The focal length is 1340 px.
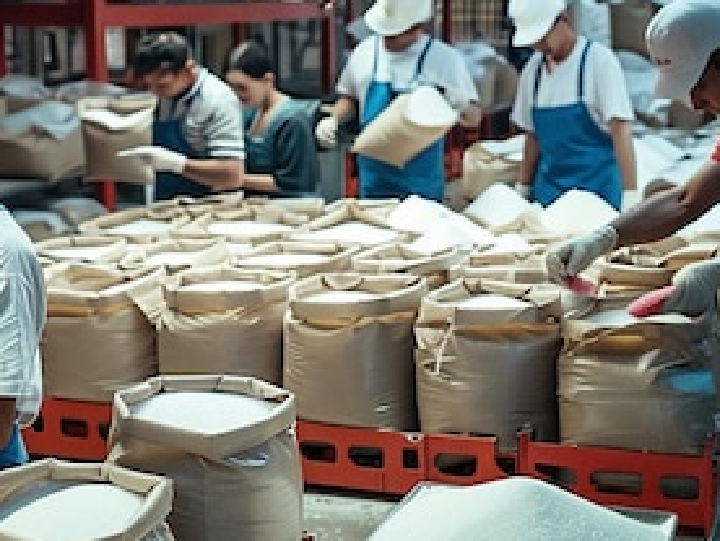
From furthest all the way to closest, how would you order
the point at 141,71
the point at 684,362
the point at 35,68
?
the point at 35,68, the point at 141,71, the point at 684,362

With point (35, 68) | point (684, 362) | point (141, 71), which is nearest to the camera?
point (684, 362)

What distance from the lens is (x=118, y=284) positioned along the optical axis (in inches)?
127

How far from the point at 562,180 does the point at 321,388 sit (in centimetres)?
321

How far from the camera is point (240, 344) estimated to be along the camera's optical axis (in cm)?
305

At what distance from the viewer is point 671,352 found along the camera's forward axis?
9.26 feet

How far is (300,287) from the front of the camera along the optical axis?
3.15 meters

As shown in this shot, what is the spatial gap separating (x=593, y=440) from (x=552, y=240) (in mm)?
1214

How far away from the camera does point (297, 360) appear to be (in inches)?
119

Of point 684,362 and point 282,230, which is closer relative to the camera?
point 684,362

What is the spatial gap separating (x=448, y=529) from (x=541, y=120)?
3.76 metres

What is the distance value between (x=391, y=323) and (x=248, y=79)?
2.89 meters

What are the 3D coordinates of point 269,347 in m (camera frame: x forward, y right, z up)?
(3.09, -0.21, -0.18)

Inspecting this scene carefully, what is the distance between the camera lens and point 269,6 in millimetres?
7806

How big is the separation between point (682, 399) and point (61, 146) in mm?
3547

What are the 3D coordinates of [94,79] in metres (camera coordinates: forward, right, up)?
(6.22, -1.24, 0.89)

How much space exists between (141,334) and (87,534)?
54.2 inches

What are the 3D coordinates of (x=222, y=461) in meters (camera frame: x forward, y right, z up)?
(2.21, -0.23, -0.32)

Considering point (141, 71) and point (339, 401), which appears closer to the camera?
point (339, 401)

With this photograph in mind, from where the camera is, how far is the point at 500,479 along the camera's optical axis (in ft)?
8.83

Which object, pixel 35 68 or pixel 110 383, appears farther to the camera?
pixel 35 68

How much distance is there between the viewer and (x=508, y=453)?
9.55ft

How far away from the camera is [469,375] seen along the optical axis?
9.52 feet
